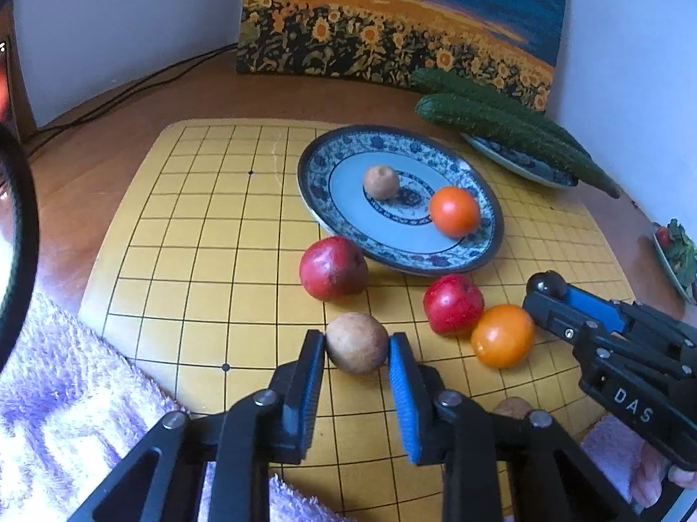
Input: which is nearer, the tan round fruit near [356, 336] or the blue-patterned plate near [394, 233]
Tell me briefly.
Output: Should be the tan round fruit.
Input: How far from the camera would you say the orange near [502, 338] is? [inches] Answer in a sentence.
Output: I'd estimate 5.1 inches.
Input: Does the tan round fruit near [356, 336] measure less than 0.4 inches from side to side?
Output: no
